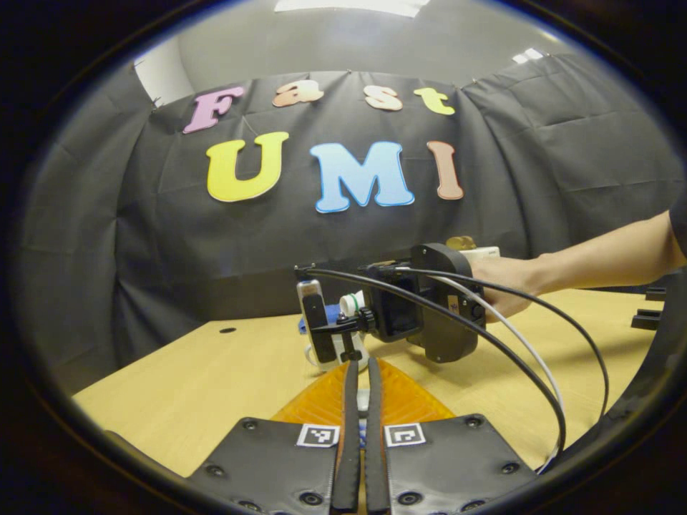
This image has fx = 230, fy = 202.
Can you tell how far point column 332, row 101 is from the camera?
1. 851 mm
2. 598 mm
1.
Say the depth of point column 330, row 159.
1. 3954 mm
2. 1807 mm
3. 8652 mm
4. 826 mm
4.
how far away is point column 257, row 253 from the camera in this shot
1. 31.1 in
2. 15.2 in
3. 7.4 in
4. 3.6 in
1.
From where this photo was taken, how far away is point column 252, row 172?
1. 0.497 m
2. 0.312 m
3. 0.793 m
3.
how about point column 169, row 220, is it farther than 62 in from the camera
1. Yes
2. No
2.
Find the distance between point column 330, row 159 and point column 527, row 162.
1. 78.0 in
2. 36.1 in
2.
